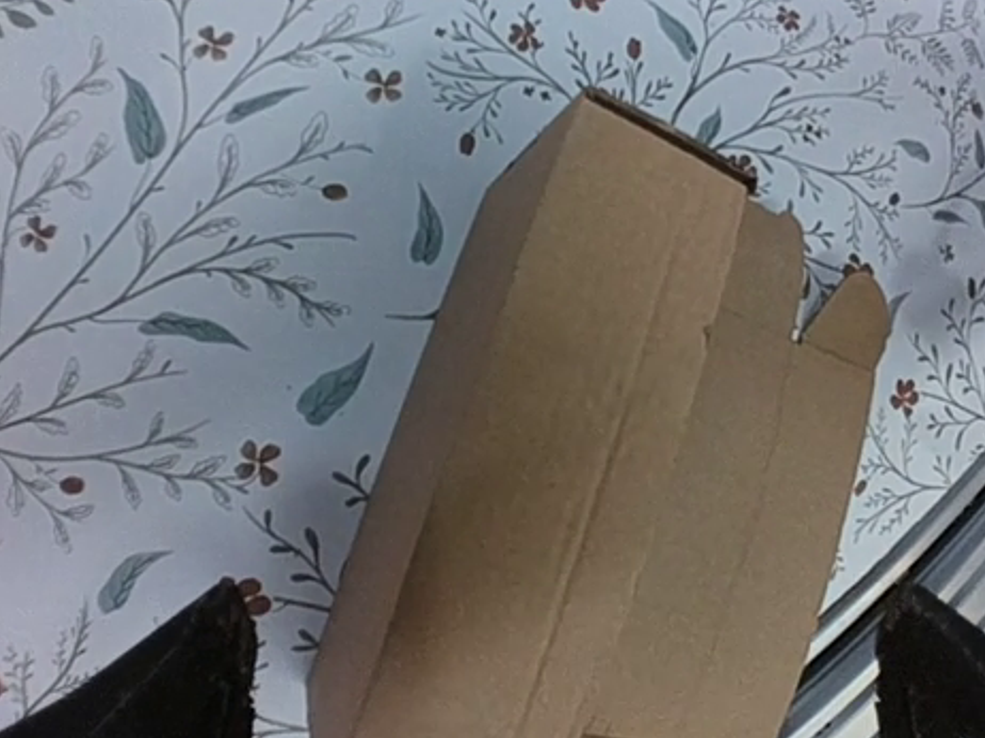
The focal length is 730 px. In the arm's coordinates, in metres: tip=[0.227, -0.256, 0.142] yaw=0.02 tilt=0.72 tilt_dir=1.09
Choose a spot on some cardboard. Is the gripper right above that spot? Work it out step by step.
Cardboard: at (502, 542)
Spot straight below the gripper: (472, 566)
Gap right in the picture ≈ 0.006 m
Gap up in the picture ≈ 0.005 m
Picture right, in the arm's axes = (cos(yaw), sin(yaw)) = (cos(0.02), sin(0.02)) = (1.000, 0.020)
Picture up, in the arm's axes = (-sin(yaw), cos(yaw)) = (-0.020, 1.000)
Move = gap right × picture right + gap up × picture up = 0.006 × (1.000, 0.020) + 0.005 × (-0.020, 1.000) = (0.006, 0.005) m
Target = tip + move = (0.227, -0.256) + (0.006, 0.005) = (0.233, -0.251) m
Length of the move = √(0.006² + 0.005²) = 0.008 m
Lined up (within 0.02 m)? 0.008 < 0.02, so yes
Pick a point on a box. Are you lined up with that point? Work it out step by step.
Box: at (696, 681)
Spot straight below the gripper: (472, 566)
Gap right in the picture ≈ 0.111 m
Gap up in the picture ≈ -0.078 m
Picture right, in the arm's axes = (cos(yaw), sin(yaw)) = (cos(0.02), sin(0.02)) = (1.000, 0.020)
Picture up, in the arm's axes = (-sin(yaw), cos(yaw)) = (-0.020, 1.000)
Move = gap right × picture right + gap up × picture up = 0.111 × (1.000, 0.020) + (-0.078) × (-0.020, 1.000) = (0.113, -0.076) m
Target = tip + move = (0.227, -0.256) + (0.113, -0.076) = (0.340, -0.332) m
Length of the move = √(0.113² + (-0.076)²) = 0.136 m
Lined up (within 0.02 m)? 0.136 ≥ 0.02, so no
